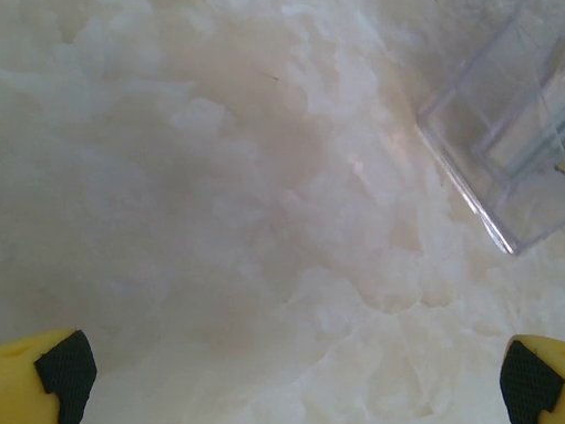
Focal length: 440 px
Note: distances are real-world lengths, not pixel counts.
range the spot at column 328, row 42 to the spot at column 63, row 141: 5 inches.
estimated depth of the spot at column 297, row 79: 7 inches.
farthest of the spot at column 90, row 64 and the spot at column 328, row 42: The spot at column 328, row 42.
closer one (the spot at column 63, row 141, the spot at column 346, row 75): The spot at column 63, row 141.
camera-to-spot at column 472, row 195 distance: 9 inches.
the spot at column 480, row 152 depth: 10 inches.
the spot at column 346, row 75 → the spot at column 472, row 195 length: 4 inches.
